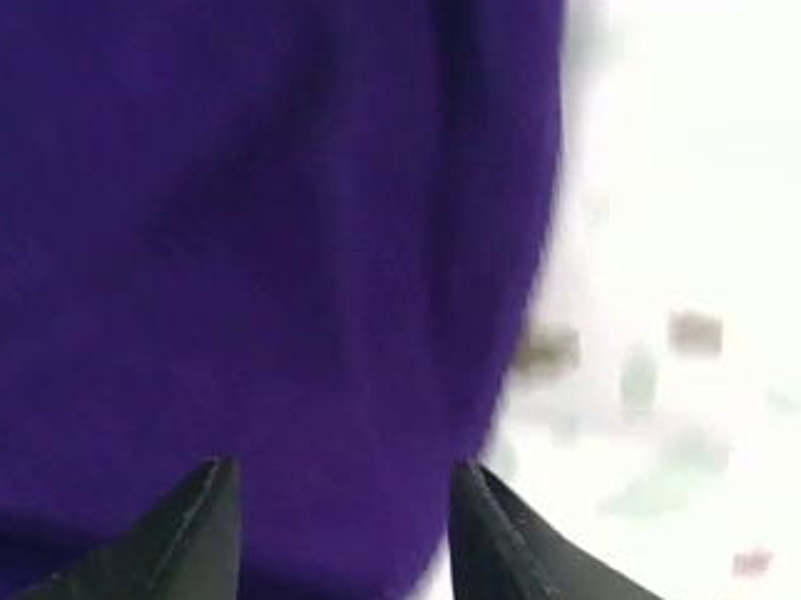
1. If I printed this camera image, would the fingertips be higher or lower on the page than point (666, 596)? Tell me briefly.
In the camera image, the fingertips appear higher than point (666, 596).
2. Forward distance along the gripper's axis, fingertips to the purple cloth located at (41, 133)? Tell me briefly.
6.2 centimetres more.
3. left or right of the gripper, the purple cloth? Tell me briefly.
I'm going with left.
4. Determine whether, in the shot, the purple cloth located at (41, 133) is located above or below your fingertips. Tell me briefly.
In the shot, the purple cloth located at (41, 133) is above the fingertips.
